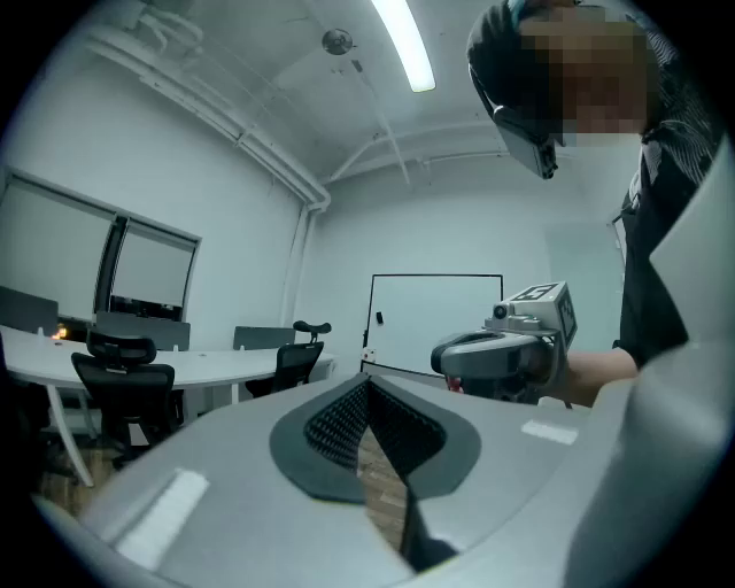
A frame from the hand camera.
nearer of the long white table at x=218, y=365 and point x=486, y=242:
The long white table at x=218, y=365
